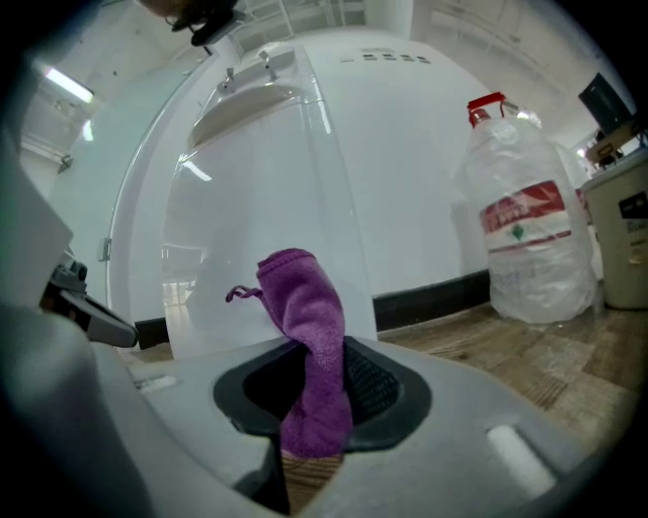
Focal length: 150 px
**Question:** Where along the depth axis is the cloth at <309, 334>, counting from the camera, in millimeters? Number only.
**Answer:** 92

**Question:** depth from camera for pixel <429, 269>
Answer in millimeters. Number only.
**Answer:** 184

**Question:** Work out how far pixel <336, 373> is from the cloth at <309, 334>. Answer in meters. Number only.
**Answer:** 0.034

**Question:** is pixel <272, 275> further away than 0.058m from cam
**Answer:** yes

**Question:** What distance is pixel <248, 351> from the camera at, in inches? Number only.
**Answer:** 2.8

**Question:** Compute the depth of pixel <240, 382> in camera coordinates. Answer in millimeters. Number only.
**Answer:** 43

